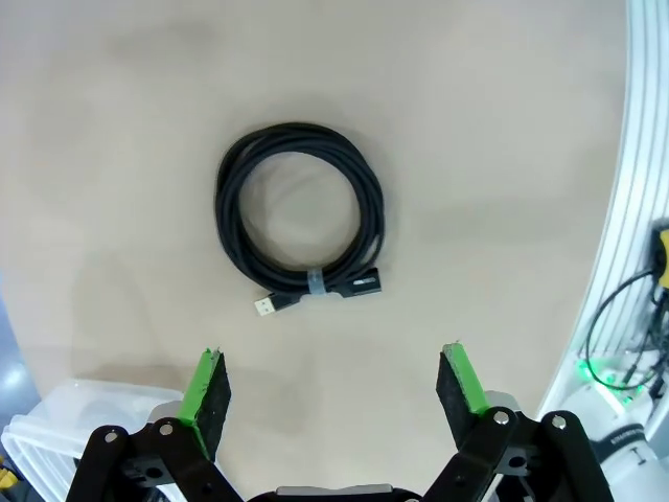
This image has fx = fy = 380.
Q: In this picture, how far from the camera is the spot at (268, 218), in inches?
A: about 10.7in
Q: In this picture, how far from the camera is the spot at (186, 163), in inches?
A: about 10.1in
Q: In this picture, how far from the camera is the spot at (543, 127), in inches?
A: about 9.5in
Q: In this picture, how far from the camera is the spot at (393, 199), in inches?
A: about 10.5in
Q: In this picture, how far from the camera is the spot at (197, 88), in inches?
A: about 9.3in
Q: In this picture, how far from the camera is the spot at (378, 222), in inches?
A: about 10.1in
